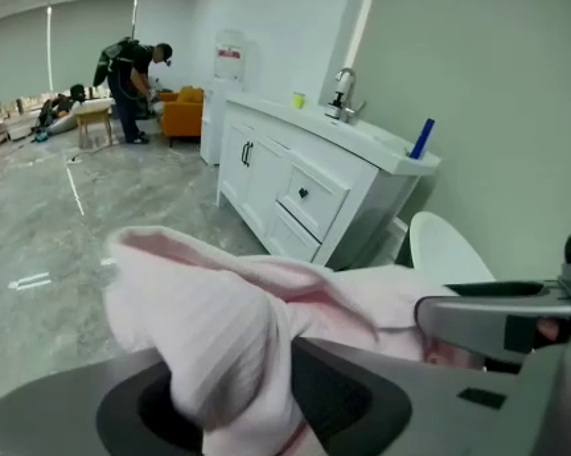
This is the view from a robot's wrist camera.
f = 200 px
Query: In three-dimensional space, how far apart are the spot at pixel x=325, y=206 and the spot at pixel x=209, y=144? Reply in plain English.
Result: It's about 1.66 m.
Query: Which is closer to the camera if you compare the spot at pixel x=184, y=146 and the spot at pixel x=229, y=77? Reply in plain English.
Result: That's the spot at pixel x=229, y=77.
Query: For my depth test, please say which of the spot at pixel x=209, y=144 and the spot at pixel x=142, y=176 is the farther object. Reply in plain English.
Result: The spot at pixel x=209, y=144 lies farther out.
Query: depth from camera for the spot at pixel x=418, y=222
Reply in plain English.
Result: That's 0.47 m.
